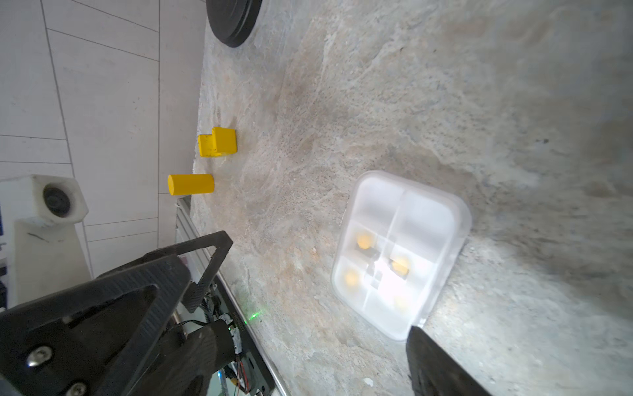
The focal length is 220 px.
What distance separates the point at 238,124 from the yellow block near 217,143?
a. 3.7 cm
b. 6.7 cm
a. 3.7 cm
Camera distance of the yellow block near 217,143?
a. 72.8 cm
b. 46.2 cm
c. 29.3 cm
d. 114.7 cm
c. 29.3 cm
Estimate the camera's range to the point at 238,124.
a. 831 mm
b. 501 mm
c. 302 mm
c. 302 mm
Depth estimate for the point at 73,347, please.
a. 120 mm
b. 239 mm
a. 120 mm
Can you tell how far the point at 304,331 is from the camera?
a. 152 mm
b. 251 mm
b. 251 mm
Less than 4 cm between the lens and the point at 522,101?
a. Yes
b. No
b. No
